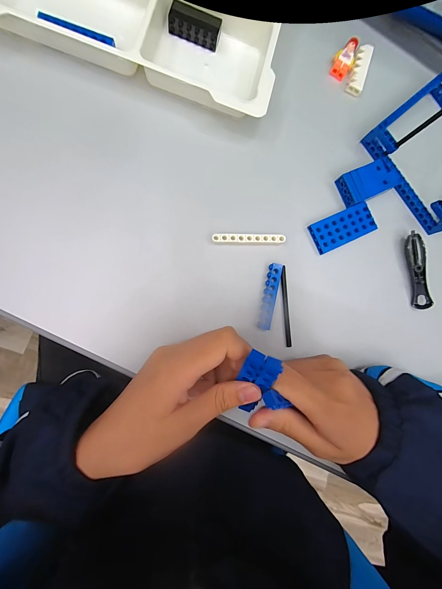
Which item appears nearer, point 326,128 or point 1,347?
point 326,128

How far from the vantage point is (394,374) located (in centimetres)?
23.2

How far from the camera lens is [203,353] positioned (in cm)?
16.4

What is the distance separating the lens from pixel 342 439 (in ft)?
0.575

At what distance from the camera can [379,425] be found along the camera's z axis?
18.7 cm

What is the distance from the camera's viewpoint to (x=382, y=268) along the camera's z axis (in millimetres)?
279

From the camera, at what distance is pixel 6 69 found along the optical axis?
0.773 ft

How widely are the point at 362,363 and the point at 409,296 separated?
0.289ft

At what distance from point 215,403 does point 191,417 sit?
0.017m

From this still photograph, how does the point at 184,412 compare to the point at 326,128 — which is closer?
the point at 184,412

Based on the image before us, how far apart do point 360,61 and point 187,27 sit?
0.611 ft

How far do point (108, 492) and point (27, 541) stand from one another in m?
0.054

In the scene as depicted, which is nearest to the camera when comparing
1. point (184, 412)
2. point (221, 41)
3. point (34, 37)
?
point (184, 412)

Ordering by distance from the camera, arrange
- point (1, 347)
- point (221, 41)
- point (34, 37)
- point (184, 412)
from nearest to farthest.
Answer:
point (184, 412) < point (34, 37) < point (221, 41) < point (1, 347)

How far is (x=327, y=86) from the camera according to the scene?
0.287 meters

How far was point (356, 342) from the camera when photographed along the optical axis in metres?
0.272

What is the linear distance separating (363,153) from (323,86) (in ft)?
0.277

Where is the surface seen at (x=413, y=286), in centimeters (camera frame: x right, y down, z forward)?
(20.2, -0.9, 27.6)

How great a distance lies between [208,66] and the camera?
262mm

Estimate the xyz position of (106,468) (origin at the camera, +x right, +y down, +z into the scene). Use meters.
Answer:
(-0.073, 0.111, 0.169)

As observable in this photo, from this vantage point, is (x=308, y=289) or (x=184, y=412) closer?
(x=184, y=412)

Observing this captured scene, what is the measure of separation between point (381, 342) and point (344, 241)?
113 mm

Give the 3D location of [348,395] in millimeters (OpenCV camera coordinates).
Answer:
(85, 67, 176)
